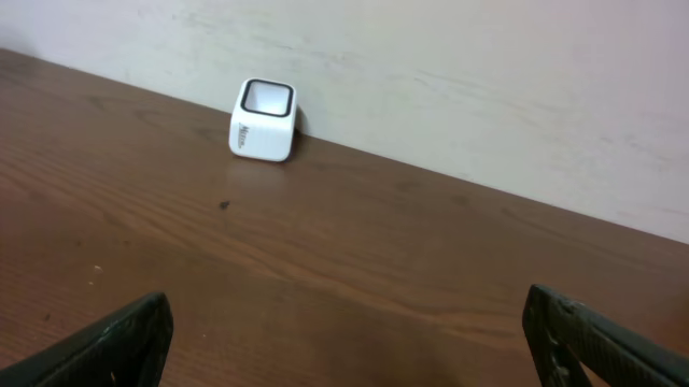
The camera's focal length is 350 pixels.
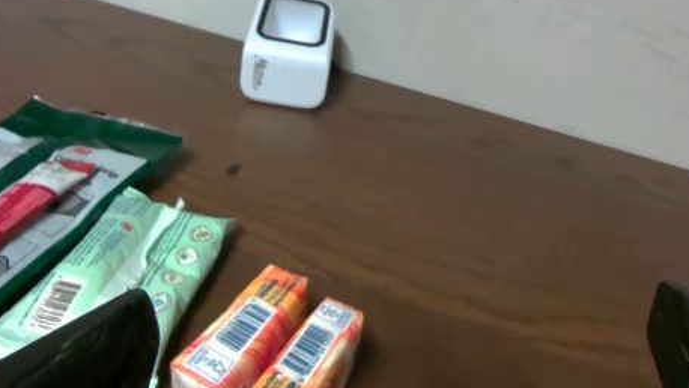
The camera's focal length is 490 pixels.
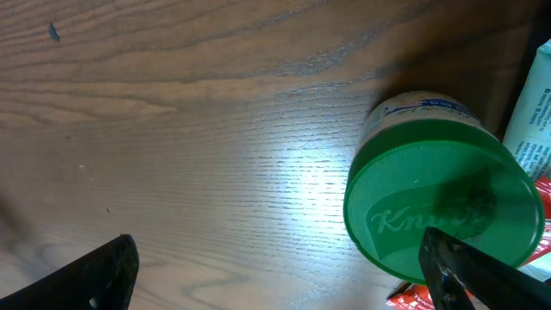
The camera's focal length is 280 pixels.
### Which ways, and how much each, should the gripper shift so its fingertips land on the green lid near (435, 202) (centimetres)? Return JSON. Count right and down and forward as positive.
{"right_cm": 6.1, "down_cm": -1.1, "forward_cm": 1.5}

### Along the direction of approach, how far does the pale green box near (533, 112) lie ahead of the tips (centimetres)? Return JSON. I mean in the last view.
{"estimate_cm": 5.8}

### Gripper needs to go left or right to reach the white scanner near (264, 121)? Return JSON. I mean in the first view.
{"estimate": "left"}

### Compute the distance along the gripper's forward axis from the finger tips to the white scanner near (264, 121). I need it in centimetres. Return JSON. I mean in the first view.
{"estimate_cm": 41.3}

